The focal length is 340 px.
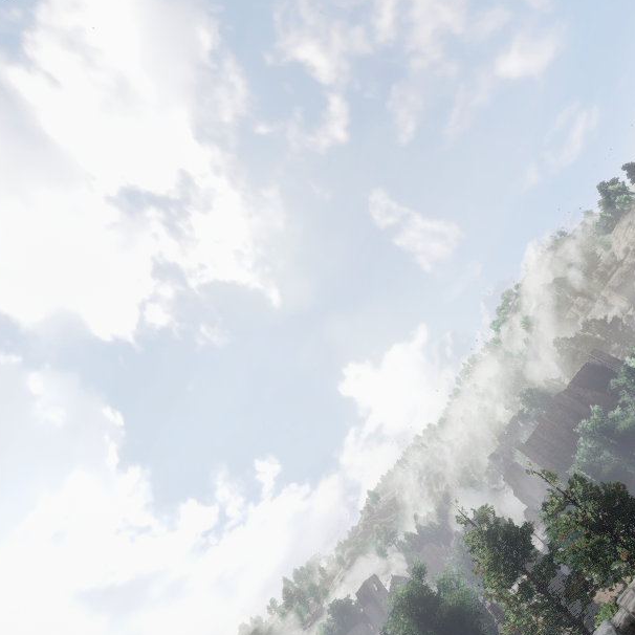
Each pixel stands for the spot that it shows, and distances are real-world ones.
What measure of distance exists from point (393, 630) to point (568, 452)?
32.8 metres

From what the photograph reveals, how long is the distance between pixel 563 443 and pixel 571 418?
12.4ft

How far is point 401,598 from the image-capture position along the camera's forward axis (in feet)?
109

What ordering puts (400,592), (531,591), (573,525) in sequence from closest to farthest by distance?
(573,525) < (531,591) < (400,592)

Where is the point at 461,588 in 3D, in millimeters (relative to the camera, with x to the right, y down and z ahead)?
(13713, 25691, 32148)

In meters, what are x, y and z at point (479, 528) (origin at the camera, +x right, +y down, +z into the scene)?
(10.07, 13.08, 20.94)

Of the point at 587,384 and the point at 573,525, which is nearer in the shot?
the point at 573,525

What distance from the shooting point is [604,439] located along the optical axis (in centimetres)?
3865

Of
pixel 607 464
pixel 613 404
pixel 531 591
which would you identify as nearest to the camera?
pixel 531 591

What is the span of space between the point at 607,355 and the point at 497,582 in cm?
4892

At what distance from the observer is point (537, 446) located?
158ft

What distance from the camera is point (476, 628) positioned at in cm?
3035

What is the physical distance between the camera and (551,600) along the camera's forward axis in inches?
717

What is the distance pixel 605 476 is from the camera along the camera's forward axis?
36.7 metres

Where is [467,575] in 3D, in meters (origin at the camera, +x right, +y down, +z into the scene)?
(23.94, 40.98, 53.75)

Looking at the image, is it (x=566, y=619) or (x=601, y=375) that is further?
(x=601, y=375)

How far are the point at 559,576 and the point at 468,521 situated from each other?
22.3 m

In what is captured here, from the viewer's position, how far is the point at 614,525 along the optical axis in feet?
38.6

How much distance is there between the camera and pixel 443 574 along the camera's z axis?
33.2 m

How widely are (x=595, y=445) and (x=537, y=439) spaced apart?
12.9 m

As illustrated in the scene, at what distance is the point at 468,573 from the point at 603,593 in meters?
24.7

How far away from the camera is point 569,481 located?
44.0ft

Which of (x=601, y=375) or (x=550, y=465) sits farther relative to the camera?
(x=601, y=375)
